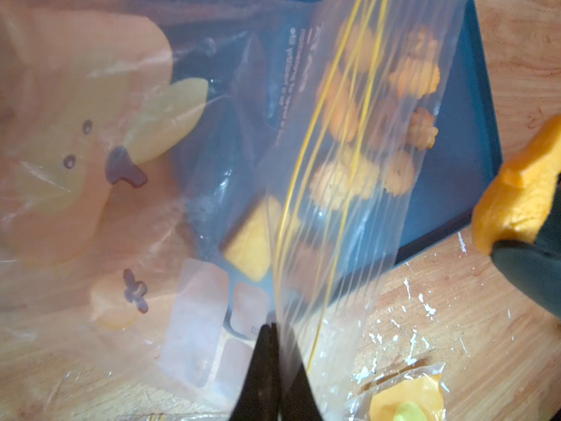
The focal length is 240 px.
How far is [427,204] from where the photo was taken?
0.26 m

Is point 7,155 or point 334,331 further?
point 334,331

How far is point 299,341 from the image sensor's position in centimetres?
20.3

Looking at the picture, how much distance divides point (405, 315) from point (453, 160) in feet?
0.58

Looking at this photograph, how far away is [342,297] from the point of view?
22.0cm

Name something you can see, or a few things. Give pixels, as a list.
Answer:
- clear resealable bag (358, 183)

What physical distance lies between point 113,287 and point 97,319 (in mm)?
20

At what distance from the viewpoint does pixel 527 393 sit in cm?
34.6

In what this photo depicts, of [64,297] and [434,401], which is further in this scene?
[434,401]

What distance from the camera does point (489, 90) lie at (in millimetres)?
296

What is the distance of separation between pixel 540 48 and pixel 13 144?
65.9 centimetres

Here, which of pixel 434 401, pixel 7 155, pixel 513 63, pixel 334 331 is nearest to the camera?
pixel 7 155

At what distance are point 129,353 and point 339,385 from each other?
176 mm

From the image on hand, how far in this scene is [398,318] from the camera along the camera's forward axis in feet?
0.82

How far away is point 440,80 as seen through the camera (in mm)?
268

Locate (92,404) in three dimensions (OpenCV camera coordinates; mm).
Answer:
(-116, 112, 148)

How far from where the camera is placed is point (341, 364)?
221 mm

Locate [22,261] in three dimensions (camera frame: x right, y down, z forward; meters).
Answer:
(-0.147, 0.027, 0.134)
